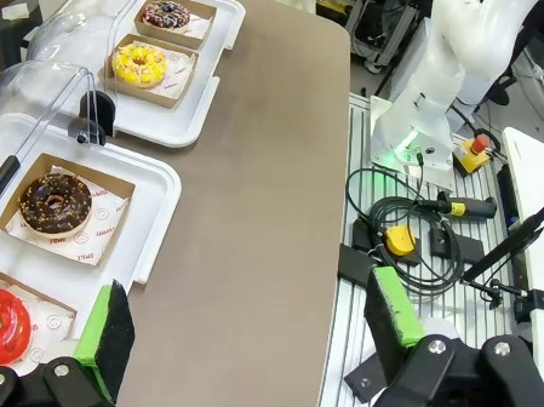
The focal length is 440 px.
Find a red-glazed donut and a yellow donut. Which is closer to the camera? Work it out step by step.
Red-glazed donut: pixel (0, 348), depth ≈ 40.5 cm
Yellow donut: pixel (138, 63), depth ≈ 73.6 cm
Compare the depths: 40.5 < 73.6
Closer: red-glazed donut
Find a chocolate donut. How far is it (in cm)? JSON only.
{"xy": [55, 204], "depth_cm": 53.7}
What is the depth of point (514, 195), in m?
0.965
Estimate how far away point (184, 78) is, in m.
0.769
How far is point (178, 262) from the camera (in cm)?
55.8
